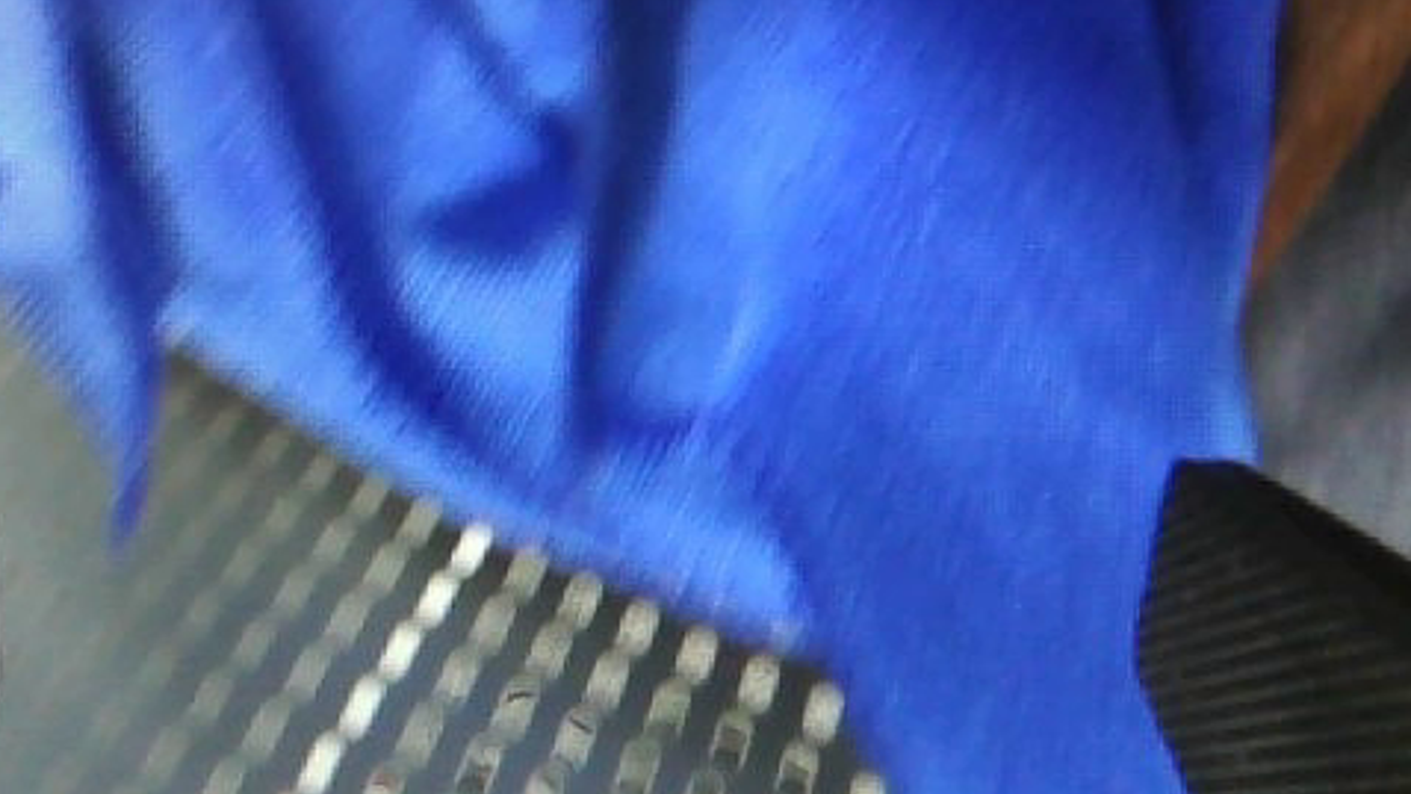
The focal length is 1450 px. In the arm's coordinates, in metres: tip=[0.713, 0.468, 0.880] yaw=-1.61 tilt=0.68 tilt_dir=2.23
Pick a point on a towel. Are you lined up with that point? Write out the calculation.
Towel: pixel (810, 137)
Spot straight below the gripper: (859, 153)
Offset right in the picture ≈ -0.006 m
Offset up in the picture ≈ -0.001 m
Picture right, in the arm's axes = (cos(yaw), sin(yaw)) = (cos(-1.61), sin(-1.61)) = (-0.039, -0.999)
Picture up, in the arm's axes = (-sin(yaw), cos(yaw)) = (0.999, -0.039)
Move = offset right × picture right + offset up × picture up = -0.006 × (-0.039, -0.999) + (-0.001) × (0.999, -0.039) = (-0.001, 0.006) m
Target = tip + move = (0.713, 0.468) + (-0.001, 0.006) = (0.712, 0.474) m
Distance to move = √((-0.001)² + 0.006²) = 0.006 m
Lined up (within 0.02 m)? 0.006 < 0.02, so yes
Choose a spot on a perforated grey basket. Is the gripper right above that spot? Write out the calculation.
Perforated grey basket: pixel (518, 783)
Spot straight below the gripper: (859, 153)
Offset right in the picture ≈ -0.019 m
Offset up in the picture ≈ -0.110 m
Picture right, in the arm's axes = (cos(yaw), sin(yaw)) = (cos(-1.61), sin(-1.61)) = (-0.039, -0.999)
Picture up, in the arm's axes = (-sin(yaw), cos(yaw)) = (0.999, -0.039)
Move = offset right × picture right + offset up × picture up = -0.019 × (-0.039, -0.999) + (-0.110) × (0.999, -0.039) = (-0.109, 0.023) m
Target = tip + move = (0.713, 0.468) + (-0.109, 0.023) = (0.604, 0.491) m
Distance to move = √((-0.109)² + 0.023²) = 0.111 m
Lined up (within 0.02 m)? 0.111 ≥ 0.02, so no
